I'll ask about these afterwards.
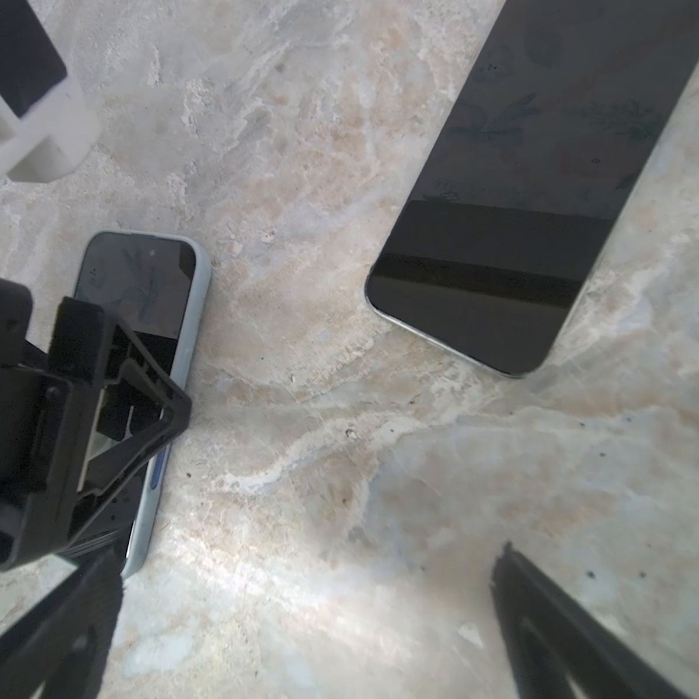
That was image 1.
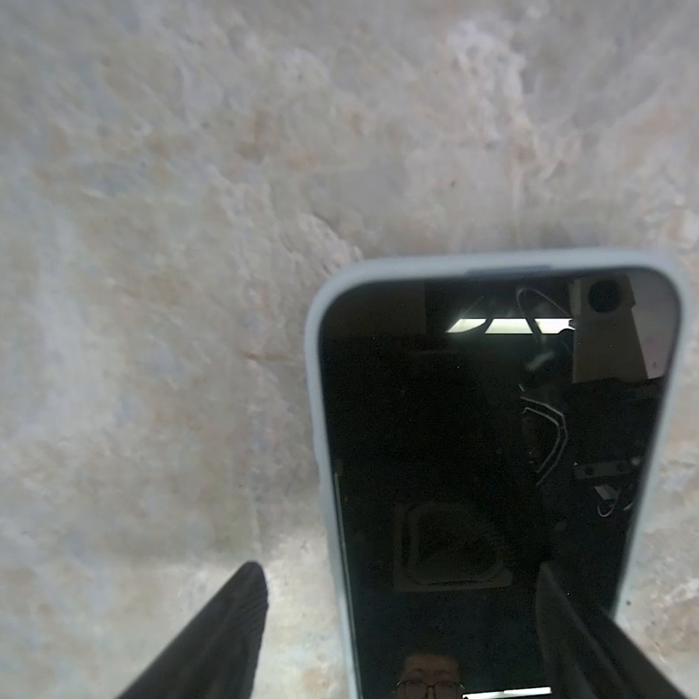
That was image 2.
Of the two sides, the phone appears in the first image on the right.
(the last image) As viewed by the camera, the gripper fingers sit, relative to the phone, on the left.
